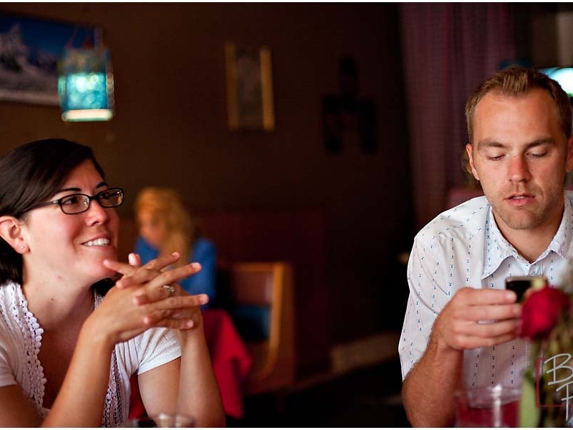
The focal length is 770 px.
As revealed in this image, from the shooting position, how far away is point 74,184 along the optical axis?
1.34 m

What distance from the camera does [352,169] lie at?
18.6ft

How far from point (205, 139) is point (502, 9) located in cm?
183

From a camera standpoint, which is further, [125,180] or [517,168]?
[125,180]

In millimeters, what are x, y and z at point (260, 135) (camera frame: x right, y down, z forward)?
(-169, -517, 4987)

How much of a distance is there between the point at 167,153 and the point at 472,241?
3.15 meters

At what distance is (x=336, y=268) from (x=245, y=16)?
1.88 m

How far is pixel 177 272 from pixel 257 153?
3850 millimetres

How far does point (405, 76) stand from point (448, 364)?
5.04 metres

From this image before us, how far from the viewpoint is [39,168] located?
4.33ft

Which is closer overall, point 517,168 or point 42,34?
point 517,168

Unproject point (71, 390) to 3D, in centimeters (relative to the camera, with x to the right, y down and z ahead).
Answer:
(-32, 26, 116)

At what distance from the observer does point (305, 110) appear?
5294 mm

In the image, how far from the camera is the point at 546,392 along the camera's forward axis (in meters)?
1.00

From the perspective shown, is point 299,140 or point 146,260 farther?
point 299,140

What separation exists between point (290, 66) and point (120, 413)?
405cm

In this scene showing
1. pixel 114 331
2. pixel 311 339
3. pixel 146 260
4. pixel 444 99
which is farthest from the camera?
pixel 311 339

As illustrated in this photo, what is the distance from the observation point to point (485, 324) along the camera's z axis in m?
1.02

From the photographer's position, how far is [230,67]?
477 centimetres

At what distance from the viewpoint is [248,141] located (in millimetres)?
4905

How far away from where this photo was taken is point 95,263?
1.33 meters

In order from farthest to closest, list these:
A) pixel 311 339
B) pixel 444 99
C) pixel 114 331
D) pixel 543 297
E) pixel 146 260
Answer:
pixel 311 339
pixel 444 99
pixel 146 260
pixel 114 331
pixel 543 297

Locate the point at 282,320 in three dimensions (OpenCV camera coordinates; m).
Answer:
(-0.02, 0.54, 3.92)
